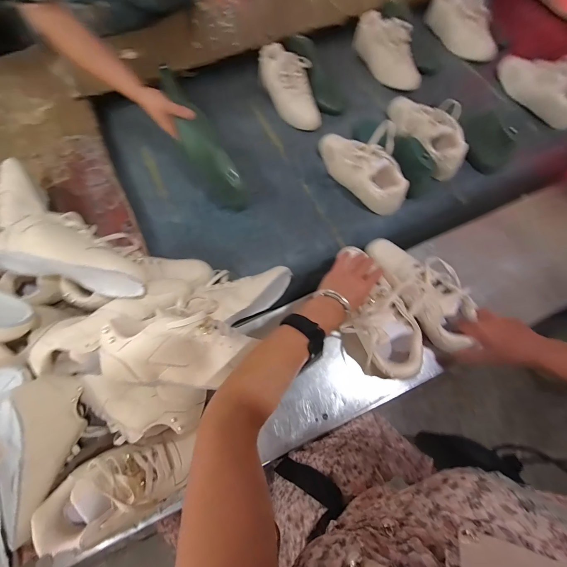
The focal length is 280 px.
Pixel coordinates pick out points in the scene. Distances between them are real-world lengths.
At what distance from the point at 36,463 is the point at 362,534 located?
42.9 cm

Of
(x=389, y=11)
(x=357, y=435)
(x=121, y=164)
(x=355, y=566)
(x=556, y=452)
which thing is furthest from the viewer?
(x=556, y=452)

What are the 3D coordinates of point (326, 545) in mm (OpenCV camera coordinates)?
(32, 197, 209)

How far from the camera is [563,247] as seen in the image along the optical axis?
85.2 centimetres

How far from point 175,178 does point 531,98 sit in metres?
1.14

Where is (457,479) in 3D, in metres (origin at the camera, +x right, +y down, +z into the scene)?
(0.145, 0.164, 0.232)

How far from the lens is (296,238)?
0.66m

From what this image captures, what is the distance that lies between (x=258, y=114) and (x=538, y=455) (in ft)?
3.04

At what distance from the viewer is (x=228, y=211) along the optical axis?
0.68 metres

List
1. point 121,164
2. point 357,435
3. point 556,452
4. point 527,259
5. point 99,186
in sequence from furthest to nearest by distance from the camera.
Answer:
1. point 556,452
2. point 527,259
3. point 121,164
4. point 99,186
5. point 357,435

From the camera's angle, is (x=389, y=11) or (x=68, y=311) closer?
(x=68, y=311)

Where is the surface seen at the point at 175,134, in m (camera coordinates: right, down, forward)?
(-0.251, -0.348, 0.648)

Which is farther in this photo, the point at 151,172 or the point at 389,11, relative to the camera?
the point at 389,11

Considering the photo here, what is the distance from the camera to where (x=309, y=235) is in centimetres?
65.9

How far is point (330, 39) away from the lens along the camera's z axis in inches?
37.29

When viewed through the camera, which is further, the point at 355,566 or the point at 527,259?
the point at 527,259

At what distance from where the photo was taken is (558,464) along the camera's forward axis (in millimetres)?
339

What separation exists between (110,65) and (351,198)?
598mm

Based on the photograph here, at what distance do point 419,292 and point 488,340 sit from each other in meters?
0.13

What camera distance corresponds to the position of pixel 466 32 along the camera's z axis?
947 millimetres

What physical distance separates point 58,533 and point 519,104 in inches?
60.74

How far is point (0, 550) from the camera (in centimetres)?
40.1

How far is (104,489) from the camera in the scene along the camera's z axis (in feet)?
1.27
